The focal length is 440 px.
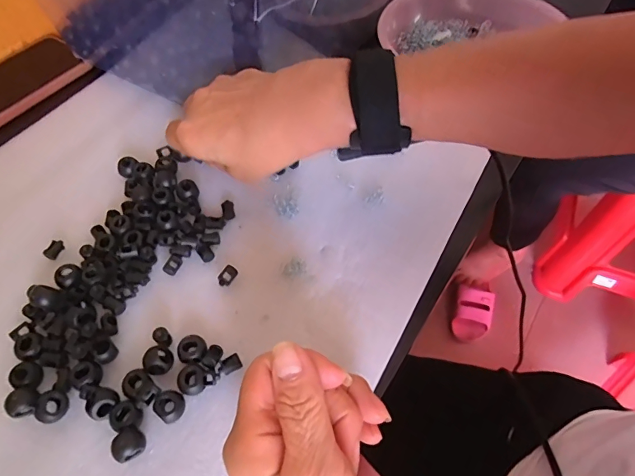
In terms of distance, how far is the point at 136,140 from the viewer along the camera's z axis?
1.254 feet

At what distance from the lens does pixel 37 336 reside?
278 millimetres

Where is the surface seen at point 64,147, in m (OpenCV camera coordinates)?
(-0.219, -0.078, 0.380)

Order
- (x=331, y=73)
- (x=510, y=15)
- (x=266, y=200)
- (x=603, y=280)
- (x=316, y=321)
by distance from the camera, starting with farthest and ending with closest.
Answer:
(x=603, y=280), (x=510, y=15), (x=266, y=200), (x=316, y=321), (x=331, y=73)

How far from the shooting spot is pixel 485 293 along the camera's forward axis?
3.634 ft

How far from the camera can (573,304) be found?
3.731ft

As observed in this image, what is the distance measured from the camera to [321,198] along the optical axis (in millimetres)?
351

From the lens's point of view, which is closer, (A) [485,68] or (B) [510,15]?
(A) [485,68]

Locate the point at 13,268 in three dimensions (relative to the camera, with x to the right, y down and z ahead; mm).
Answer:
(-221, 22, 320)

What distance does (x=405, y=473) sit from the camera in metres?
0.543

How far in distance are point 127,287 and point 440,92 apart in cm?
23.5

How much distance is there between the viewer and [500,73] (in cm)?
22.4

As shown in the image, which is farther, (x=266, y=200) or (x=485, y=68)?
(x=266, y=200)

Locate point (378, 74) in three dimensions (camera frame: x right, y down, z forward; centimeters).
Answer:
(3.3, -8.9, 23.9)

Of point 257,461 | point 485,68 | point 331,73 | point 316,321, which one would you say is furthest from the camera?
point 316,321

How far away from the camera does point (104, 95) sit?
419 millimetres

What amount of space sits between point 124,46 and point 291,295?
0.905ft

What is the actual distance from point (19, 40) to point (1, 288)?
310 millimetres

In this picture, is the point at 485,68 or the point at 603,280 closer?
the point at 485,68

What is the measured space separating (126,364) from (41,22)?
0.416 meters

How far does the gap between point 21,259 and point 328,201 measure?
0.764ft

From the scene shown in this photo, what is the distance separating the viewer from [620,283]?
103.9 cm
